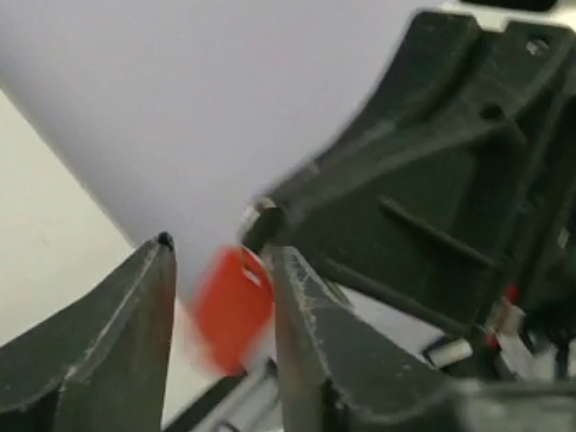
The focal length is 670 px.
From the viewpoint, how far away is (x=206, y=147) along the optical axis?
81.4 cm

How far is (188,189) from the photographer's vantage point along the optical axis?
842 mm

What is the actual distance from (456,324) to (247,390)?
0.649 metres

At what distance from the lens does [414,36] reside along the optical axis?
22.4cm

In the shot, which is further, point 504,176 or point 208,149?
point 208,149

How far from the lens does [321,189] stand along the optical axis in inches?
6.48

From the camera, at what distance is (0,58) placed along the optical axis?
938 millimetres

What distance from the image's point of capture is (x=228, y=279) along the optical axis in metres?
0.156

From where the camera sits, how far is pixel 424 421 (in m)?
0.035

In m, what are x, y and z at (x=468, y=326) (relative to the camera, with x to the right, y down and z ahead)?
(0.053, 0.033, 0.202)

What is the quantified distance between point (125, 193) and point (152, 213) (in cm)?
5.0

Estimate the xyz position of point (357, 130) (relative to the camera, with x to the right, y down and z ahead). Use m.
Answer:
(0.020, -0.025, 0.194)

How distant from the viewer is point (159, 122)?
0.837 meters

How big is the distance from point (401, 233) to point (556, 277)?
13.3 cm

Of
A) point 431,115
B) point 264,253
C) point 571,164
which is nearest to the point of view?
point 264,253

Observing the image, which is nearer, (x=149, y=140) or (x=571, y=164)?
(x=571, y=164)

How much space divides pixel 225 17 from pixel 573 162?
1.961 feet

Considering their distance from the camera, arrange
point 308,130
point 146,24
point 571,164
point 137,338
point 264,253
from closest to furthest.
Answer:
point 137,338 < point 264,253 < point 571,164 < point 308,130 < point 146,24

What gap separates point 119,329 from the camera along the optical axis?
9.4 cm

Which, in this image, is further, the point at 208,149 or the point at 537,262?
the point at 208,149

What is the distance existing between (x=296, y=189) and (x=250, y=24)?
2.036 ft

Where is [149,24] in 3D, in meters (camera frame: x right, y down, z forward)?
(-0.172, -0.239, 0.806)

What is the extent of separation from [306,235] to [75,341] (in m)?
0.081
